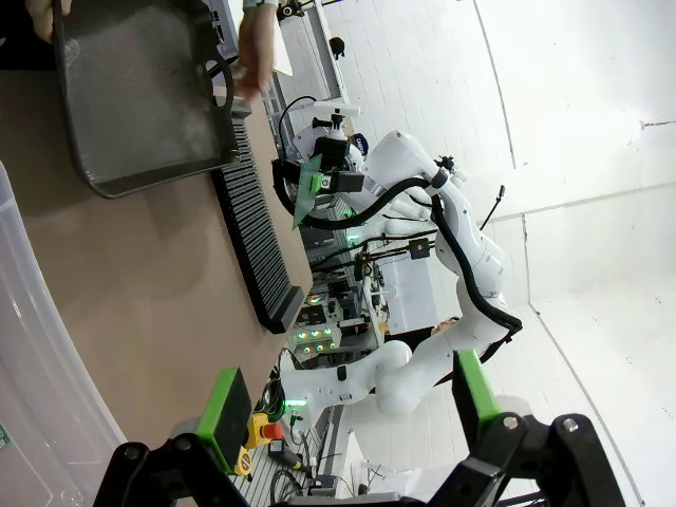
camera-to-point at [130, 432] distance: 35.3cm
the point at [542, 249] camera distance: 426.7cm
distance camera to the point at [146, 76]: 42.4cm
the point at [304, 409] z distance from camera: 102.2cm
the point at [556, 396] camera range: 304.5cm
